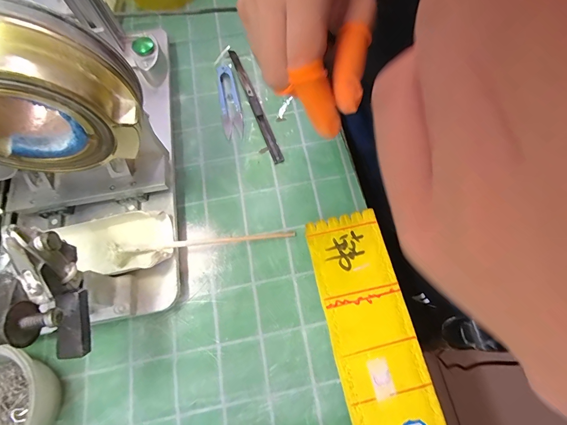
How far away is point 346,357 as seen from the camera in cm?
25.5

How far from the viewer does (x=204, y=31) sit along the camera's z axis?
0.44m

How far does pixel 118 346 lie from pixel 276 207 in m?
0.19

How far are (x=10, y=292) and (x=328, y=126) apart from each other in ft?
0.67

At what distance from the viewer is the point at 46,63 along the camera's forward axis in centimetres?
18.8

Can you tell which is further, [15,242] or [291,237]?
[291,237]

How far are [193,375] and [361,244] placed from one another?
18.6cm

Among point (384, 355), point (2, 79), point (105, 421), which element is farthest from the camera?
point (105, 421)

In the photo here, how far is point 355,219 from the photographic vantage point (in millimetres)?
299

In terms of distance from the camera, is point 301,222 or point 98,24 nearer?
point 301,222

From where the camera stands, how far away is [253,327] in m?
0.29

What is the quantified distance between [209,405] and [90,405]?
102 millimetres

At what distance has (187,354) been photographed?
29.0 centimetres

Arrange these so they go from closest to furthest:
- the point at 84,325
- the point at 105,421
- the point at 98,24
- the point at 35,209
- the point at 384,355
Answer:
the point at 84,325 → the point at 384,355 → the point at 105,421 → the point at 35,209 → the point at 98,24

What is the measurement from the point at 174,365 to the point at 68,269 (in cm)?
13.1

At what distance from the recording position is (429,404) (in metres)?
0.24

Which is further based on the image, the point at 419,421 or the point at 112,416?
the point at 112,416

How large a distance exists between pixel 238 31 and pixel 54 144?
0.967ft

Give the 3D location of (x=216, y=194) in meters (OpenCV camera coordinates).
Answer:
(-0.070, -0.020, 0.349)

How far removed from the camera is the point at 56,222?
323 millimetres

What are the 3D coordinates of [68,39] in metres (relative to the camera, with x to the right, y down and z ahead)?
(-0.116, -0.094, 0.184)

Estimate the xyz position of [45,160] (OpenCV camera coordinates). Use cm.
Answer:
(-16.5, -3.7, 23.9)

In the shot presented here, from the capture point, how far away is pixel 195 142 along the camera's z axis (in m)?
0.38
